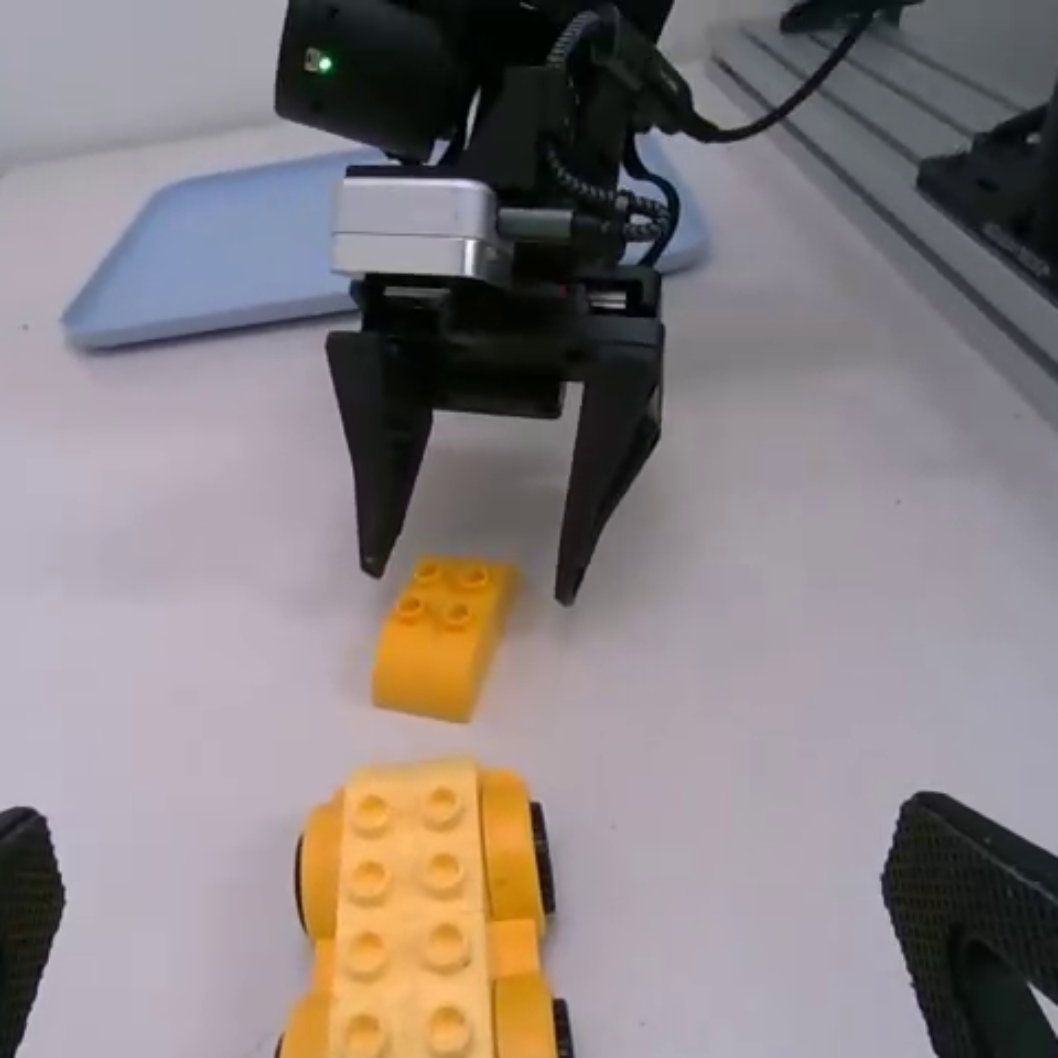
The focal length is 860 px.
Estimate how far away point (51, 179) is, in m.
0.789
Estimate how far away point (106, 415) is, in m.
0.439
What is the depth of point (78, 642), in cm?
31.4
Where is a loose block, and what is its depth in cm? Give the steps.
Pixel: (444, 640)
Edge pixels: (425, 715), (458, 557)
Apparent size = √((458 - 425)² + (715 - 557)²) = 161 px
Actual size ≈ 5.4 cm
Distance from the camera = focal length × actual size / apparent size = 860 × 5.4 / 161 = 28.8 cm
